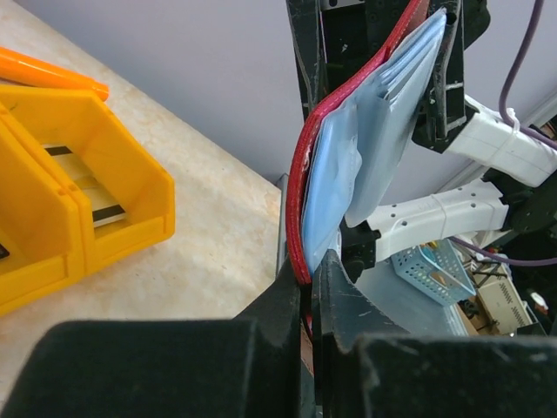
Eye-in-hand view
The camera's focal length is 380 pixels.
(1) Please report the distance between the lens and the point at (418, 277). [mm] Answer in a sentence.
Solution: Along the camera's viewing axis, the point at (418, 277) is 837 mm out.
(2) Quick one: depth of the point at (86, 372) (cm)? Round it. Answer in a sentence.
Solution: The point at (86, 372) lies at roughly 3 cm from the camera.
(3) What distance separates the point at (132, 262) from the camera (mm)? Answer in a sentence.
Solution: In camera coordinates, the point at (132, 262) has a depth of 421 mm.
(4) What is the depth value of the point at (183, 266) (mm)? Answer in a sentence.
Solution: The range from the camera to the point at (183, 266) is 462 mm.
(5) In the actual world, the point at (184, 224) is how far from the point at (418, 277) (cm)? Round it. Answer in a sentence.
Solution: Going straight from the point at (184, 224) to the point at (418, 277) covers 57 cm.
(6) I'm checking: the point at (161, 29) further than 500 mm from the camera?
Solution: yes
